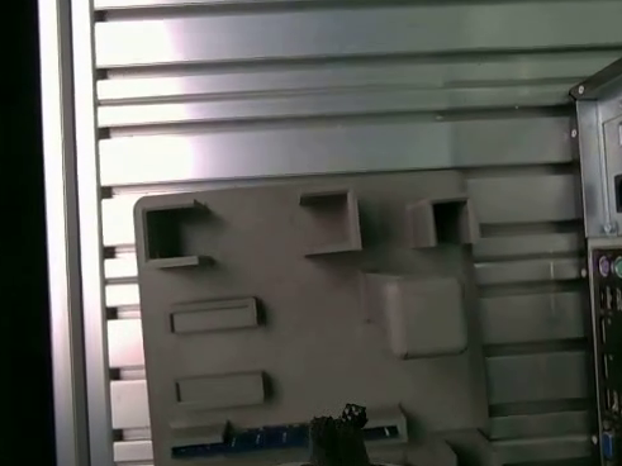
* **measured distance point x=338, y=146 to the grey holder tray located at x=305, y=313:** 4.4in.
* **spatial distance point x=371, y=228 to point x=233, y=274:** 3.7in.
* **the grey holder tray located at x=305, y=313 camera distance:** 12.7in.
